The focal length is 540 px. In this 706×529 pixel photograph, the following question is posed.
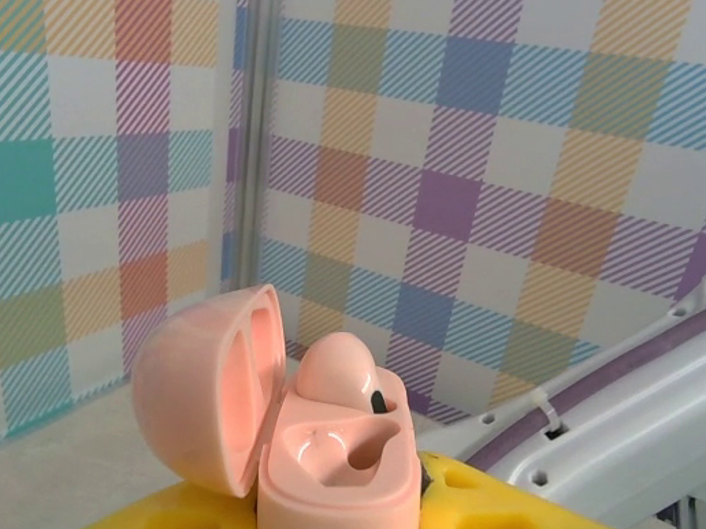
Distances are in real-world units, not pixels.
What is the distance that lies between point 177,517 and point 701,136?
0.711 metres

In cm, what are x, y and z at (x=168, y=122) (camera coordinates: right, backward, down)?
(-25.5, -74.1, -19.7)

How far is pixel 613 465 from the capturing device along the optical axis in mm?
186

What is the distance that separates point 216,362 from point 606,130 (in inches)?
27.54

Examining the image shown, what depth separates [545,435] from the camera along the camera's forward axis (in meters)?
0.197

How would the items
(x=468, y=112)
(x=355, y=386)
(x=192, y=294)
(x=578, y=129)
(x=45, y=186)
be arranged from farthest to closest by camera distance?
(x=192, y=294)
(x=468, y=112)
(x=578, y=129)
(x=45, y=186)
(x=355, y=386)

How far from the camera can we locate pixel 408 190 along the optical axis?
79.9cm

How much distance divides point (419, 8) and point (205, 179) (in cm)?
39.7

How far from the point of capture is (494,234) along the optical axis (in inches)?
29.66

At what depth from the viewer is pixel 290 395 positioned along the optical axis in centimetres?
8.3

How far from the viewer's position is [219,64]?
799mm

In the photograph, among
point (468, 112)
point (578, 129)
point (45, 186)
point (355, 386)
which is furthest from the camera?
point (468, 112)

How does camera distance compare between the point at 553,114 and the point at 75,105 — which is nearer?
the point at 75,105

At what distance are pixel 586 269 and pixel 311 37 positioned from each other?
0.516 m

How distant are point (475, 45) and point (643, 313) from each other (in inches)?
15.93

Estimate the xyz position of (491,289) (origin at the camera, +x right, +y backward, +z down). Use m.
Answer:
(0.198, -0.772, 0.036)

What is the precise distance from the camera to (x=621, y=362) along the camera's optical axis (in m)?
0.209

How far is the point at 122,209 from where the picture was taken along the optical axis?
712mm

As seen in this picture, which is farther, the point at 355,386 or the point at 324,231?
the point at 324,231

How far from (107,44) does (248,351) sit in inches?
26.45

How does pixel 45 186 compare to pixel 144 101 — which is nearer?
pixel 45 186

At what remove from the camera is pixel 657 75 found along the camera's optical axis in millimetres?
623

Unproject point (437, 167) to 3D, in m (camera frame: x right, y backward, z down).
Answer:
(0.119, -0.770, -0.137)
